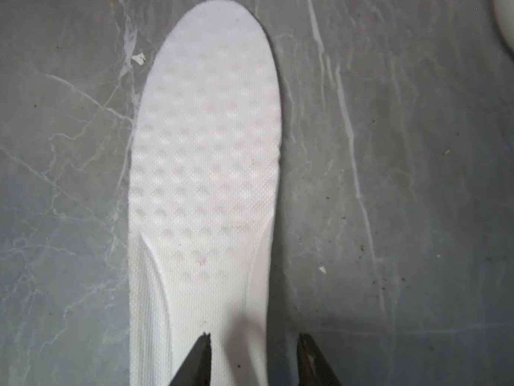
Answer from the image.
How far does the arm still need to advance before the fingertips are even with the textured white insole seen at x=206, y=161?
2.1 in

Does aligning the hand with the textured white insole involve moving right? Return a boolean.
False

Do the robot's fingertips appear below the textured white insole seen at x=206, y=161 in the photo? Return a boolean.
True

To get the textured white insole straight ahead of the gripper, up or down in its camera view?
Up

